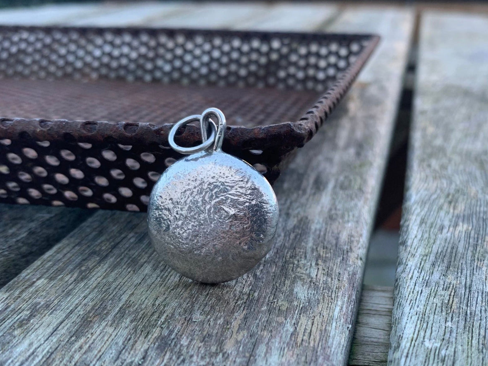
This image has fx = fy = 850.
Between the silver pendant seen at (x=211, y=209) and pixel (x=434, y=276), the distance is 4.2 cm.
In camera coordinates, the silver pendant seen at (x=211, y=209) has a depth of 12.8 cm.
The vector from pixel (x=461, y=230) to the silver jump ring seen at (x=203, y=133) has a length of 5.7 cm.
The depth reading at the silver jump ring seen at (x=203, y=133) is 13.2 cm.
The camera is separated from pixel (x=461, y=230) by 15.9 cm.
